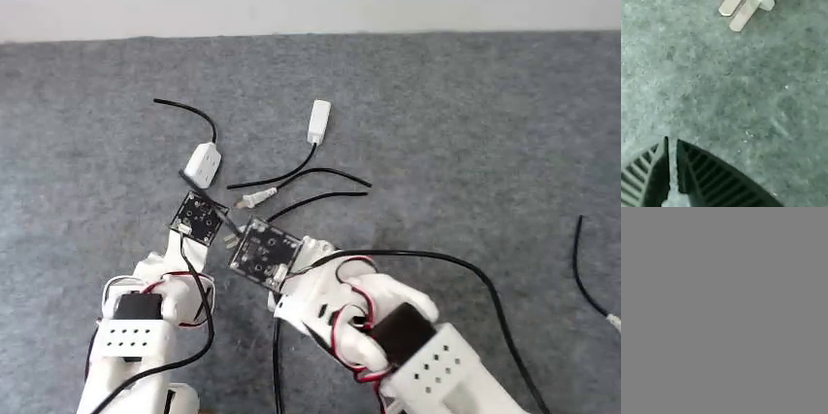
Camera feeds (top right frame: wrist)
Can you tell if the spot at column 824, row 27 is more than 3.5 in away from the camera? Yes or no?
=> yes
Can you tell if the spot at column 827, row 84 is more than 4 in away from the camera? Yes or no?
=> yes
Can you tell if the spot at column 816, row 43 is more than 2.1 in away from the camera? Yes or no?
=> yes
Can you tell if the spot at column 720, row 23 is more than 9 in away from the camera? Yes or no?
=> no
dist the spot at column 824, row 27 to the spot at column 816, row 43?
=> roughly 0.6 cm
